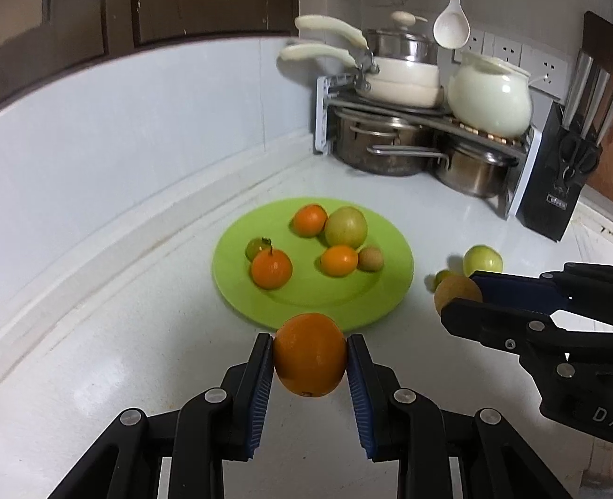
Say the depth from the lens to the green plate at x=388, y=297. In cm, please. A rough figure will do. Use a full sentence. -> Seen from the camera, the green plate at x=388, y=297 lies at a depth of 26 centimeters.
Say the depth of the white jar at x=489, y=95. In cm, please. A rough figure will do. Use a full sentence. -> Seen from the camera, the white jar at x=489, y=95 lies at a depth of 32 centimeters.
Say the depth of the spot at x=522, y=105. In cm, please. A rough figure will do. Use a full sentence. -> Seen from the camera, the spot at x=522, y=105 lies at a depth of 31 centimeters.
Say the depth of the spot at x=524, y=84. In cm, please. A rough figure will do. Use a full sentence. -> Seen from the camera, the spot at x=524, y=84 lies at a depth of 30 centimeters.
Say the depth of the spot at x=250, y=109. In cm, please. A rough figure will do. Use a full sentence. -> Seen from the camera, the spot at x=250, y=109 lies at a depth of 41 centimeters.
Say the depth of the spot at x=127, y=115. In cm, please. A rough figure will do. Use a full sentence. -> Seen from the camera, the spot at x=127, y=115 lies at a depth of 26 centimeters.
